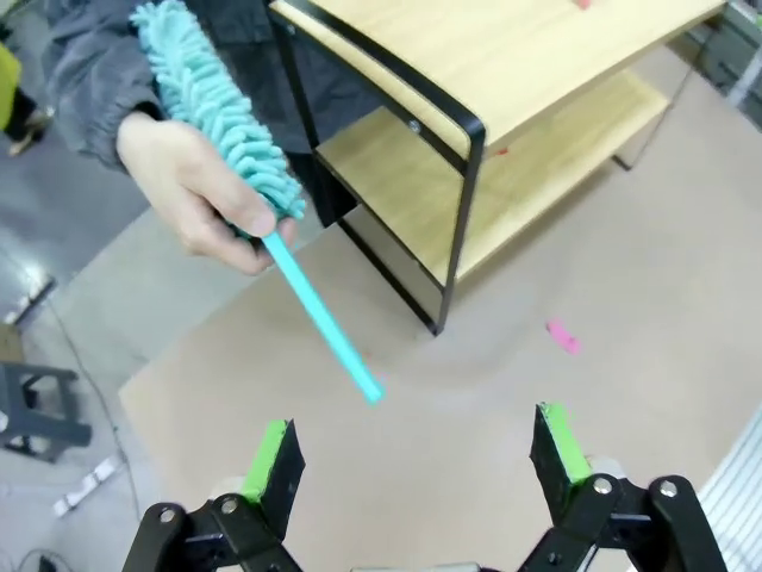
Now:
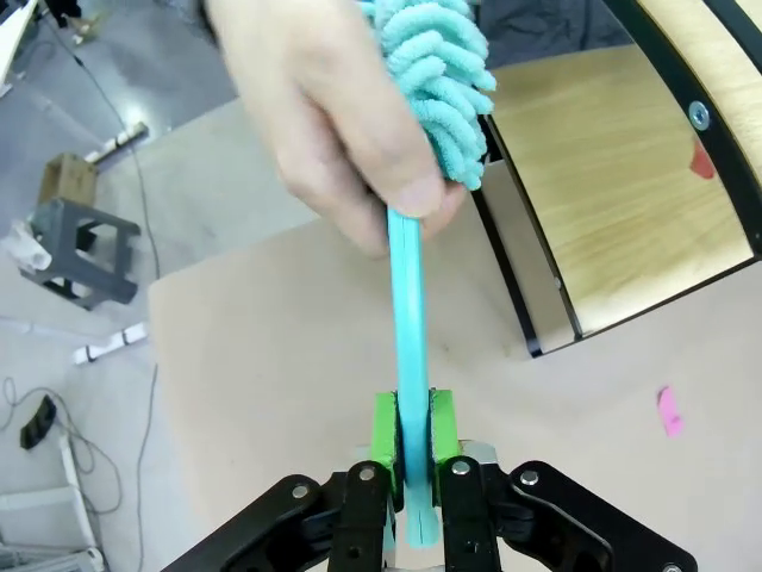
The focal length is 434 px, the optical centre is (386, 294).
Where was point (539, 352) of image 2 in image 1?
[437, 329]
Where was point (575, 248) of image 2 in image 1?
[420, 236]
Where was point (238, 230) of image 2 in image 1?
[166, 347]
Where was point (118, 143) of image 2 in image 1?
[31, 299]
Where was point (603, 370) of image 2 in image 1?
[493, 325]
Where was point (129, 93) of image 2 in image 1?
[27, 249]
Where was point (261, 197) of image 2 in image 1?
[177, 310]
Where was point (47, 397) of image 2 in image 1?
[43, 558]
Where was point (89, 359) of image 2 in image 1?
[70, 507]
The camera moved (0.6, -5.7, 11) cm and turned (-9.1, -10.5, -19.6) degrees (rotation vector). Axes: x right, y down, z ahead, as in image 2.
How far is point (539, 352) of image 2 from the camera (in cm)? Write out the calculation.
Match in image 1: (437, 329)
Lens distortion: too large to triangulate
Depth ≈ 39.2 cm
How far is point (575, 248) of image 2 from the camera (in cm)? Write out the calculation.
Match in image 1: (420, 236)
Lens distortion: too large to triangulate
Depth ≈ 25.0 cm
